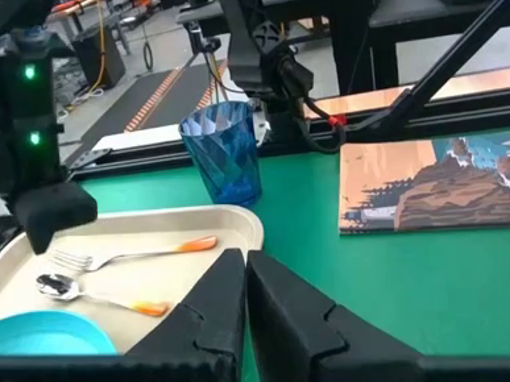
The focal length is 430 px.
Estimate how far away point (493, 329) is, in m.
0.311
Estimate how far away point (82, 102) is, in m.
4.491
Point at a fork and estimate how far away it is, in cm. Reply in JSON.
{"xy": [81, 262], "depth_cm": 53.1}
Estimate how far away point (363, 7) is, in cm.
83.1
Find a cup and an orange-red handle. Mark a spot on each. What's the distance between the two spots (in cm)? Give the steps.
Cup: pixel (224, 140), depth ≈ 48.3 cm
Orange-red handle: pixel (204, 243), depth ≈ 48.5 cm
Difference across the image ≈ 11.8 cm
Depth difference = 48.5 - 48.3 = 0.2 cm
Total distance = sqrt(difference across the image^2 + depth difference^2) = sqrt(11.8^2 + 0.2^2) = 11.8 cm
